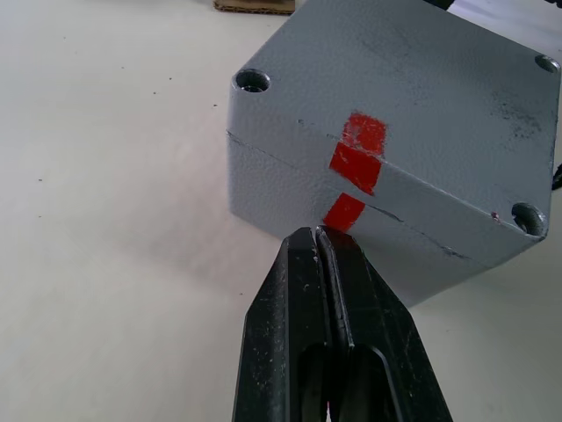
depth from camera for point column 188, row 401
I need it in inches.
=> It's about 3.7 in away.
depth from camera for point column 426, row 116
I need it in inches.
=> It's about 3.2 in away.
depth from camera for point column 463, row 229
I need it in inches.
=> It's about 3.0 in away.
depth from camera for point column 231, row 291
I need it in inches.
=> It's about 4.5 in away.
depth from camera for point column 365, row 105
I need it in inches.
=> It's about 3.2 in away.
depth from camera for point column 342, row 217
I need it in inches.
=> It's about 3.5 in away.
